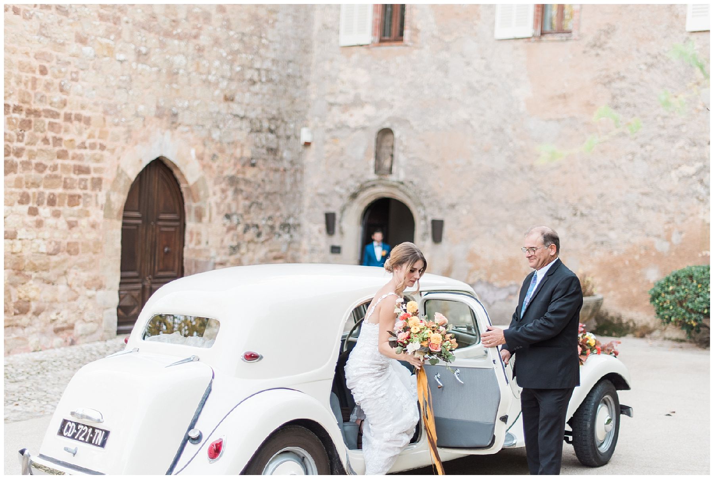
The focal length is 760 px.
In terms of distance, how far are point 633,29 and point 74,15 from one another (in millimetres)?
8161

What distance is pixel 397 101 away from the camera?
1332 cm

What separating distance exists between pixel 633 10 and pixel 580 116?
1774mm

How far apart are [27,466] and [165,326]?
979 millimetres

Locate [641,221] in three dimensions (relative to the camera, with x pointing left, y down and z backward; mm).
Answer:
(-4382, -275, -11758)

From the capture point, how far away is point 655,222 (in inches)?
460

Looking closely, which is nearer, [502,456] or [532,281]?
[532,281]

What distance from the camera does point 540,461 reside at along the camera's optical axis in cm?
432

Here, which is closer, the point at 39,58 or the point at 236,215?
the point at 39,58

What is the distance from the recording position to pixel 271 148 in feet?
42.5

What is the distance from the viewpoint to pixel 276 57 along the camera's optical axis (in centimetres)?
1287

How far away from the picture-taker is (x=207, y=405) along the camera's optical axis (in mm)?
3629

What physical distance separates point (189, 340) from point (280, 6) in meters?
9.91

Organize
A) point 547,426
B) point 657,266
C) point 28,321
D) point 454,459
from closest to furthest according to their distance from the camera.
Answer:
point 547,426 → point 454,459 → point 28,321 → point 657,266

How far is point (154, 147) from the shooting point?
10930 mm

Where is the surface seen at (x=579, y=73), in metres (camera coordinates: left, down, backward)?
(-3.56, -2.65, -12.20)

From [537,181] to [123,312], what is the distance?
676 cm

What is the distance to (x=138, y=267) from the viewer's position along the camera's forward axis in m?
11.1

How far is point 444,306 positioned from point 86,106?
5916mm

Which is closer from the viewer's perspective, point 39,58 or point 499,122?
point 39,58

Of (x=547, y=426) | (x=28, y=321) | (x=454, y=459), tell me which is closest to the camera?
(x=547, y=426)

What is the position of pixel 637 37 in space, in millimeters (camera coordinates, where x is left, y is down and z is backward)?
(-4326, -3117, -11789)

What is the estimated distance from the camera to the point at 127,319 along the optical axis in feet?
36.0
